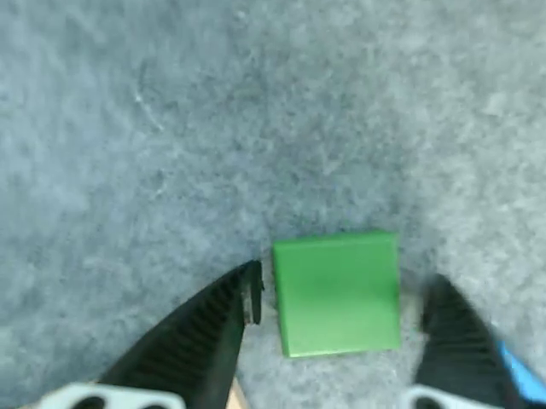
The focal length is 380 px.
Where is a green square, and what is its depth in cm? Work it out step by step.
Position in the image: (338, 291)
Opposite edges: (278, 299), (398, 288)
Apparent size = √((398 - 278)² + (299 - 288)²) = 121 px
Actual size ≈ 3.4 cm
Depth = focal length · actual size / apparent size = 380 · 3.4 / 121 = 10.7 cm
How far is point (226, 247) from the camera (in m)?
0.113
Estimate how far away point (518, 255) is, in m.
0.121
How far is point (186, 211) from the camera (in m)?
0.110
